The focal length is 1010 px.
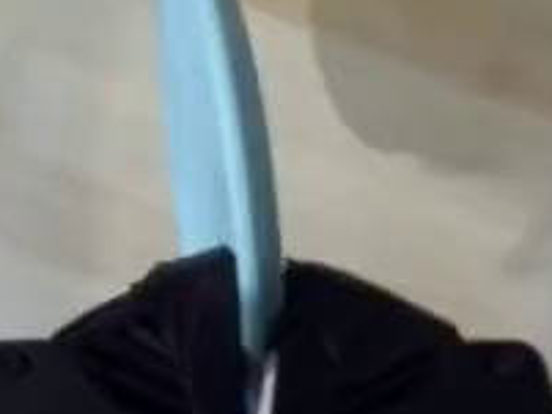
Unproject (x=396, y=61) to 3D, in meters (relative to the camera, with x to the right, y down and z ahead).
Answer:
(0.046, -0.056, 0.386)

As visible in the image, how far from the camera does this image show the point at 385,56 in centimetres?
38.6

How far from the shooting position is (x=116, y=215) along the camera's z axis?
0.431m

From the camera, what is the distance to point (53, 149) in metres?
0.424

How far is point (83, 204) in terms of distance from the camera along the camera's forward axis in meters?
0.432

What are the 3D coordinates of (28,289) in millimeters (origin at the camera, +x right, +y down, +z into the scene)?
(-112, 37, 451)

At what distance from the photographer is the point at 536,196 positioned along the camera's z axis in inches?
15.65

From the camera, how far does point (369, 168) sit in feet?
1.327

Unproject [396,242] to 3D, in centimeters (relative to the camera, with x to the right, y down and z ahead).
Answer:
(4.9, 1.5, 41.5)

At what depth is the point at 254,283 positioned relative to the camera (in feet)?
0.568

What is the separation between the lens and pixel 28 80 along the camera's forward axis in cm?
41.5

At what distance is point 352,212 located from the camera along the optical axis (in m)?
0.413
